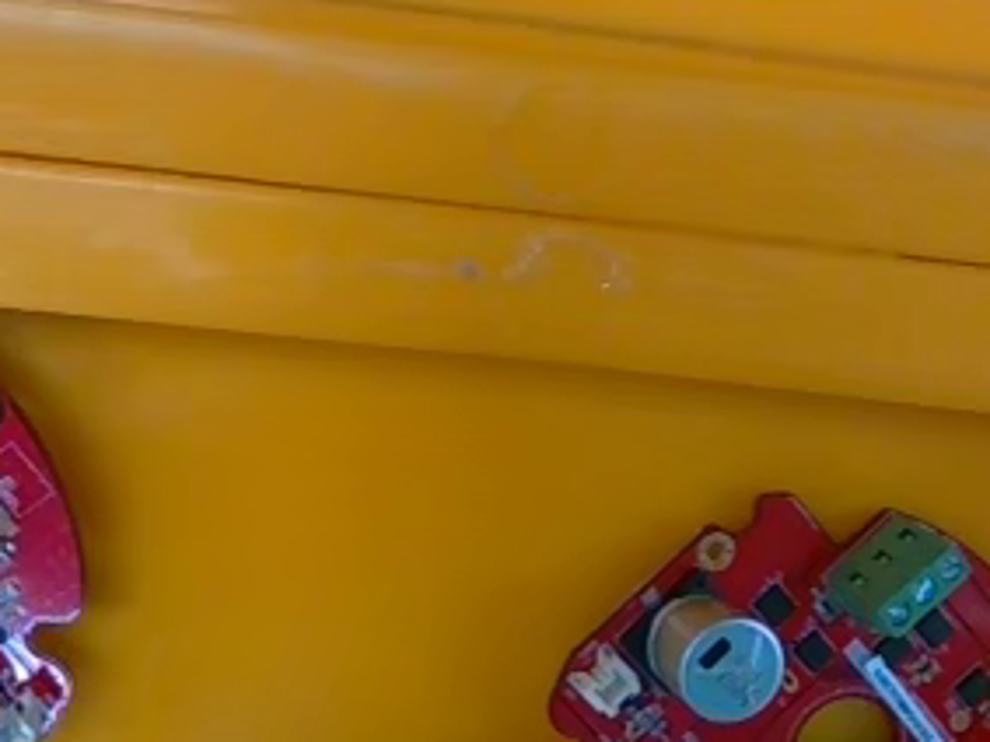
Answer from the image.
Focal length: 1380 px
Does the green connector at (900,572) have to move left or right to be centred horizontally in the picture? left
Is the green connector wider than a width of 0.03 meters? no
